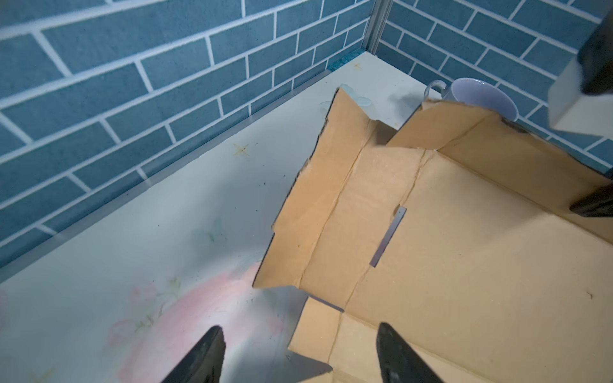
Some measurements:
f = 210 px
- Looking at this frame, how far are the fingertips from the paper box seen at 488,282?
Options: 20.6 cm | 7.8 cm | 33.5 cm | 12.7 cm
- 20.6 cm
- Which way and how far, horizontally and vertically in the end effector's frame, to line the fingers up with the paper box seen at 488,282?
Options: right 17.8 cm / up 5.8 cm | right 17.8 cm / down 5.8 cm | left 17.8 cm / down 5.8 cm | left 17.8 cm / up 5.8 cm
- right 17.8 cm / down 5.8 cm
